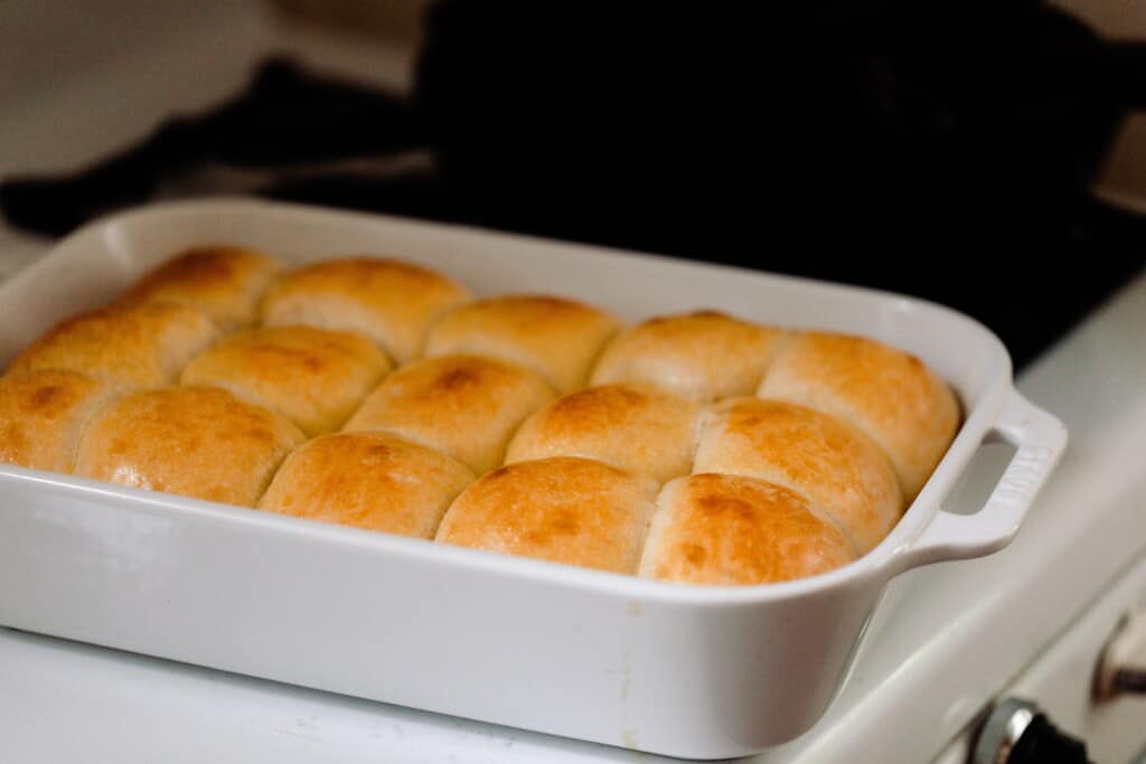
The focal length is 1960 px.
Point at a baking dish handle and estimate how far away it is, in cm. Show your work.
Position in the image: (1005, 493)
Endpoints: (898, 572), (1053, 418)
Apparent size = √((1053 − 898)² + (572 − 418)²) = 218 px
Real size ≈ 6.4 cm
Distance from the camera = focal length × real size / apparent size = 1960 × 6.4 / 218 = 57.5 cm
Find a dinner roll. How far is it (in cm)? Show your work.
Position in the image: (186, 444)
Endpoints: (81, 440), (293, 446)
Apparent size = √((293 − 81)² + (446 − 440)²) = 212 px
Real size ≈ 6.6 cm
Distance from the camera = focal length × real size / apparent size = 1960 × 6.6 / 212 = 61.0 cm
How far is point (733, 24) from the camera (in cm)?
73.3
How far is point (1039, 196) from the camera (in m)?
0.729
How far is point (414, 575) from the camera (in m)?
0.541
